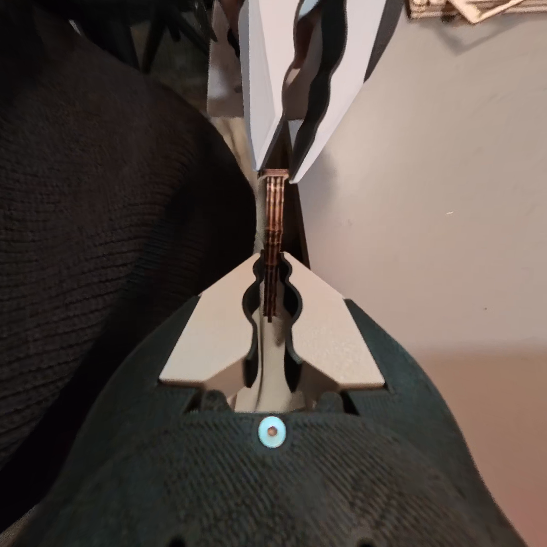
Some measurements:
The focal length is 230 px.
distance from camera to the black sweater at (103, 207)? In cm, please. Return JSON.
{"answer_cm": 12.9}

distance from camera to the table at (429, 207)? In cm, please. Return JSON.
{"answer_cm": 18.3}

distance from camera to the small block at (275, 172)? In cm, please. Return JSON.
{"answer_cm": 12.1}

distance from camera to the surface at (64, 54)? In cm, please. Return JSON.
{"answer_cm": 15.4}

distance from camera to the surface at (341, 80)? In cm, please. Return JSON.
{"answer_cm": 11.7}

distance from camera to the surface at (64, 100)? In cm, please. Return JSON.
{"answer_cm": 13.9}

